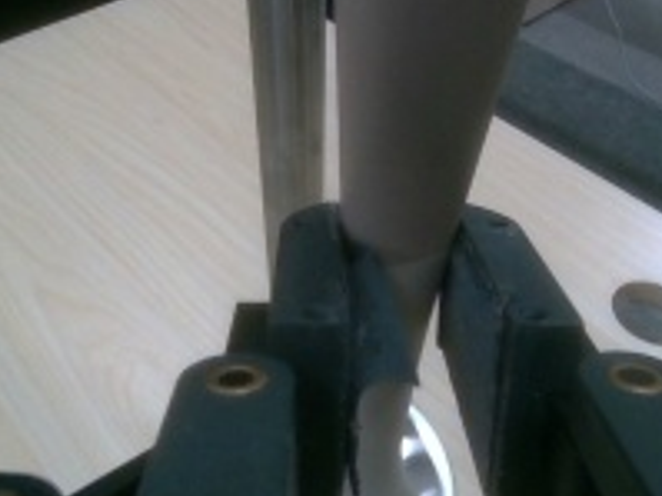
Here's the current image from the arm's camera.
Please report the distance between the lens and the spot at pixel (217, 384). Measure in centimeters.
7.0
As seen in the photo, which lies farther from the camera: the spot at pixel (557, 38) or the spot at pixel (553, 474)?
spot at pixel (557, 38)
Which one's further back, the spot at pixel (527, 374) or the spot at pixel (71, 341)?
spot at pixel (71, 341)
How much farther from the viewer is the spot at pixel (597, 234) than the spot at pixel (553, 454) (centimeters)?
41.7
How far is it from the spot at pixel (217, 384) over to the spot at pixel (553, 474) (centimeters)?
3.8
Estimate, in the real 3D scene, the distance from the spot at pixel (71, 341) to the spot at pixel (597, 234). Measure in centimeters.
34.6
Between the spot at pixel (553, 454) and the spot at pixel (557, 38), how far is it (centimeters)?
199.6
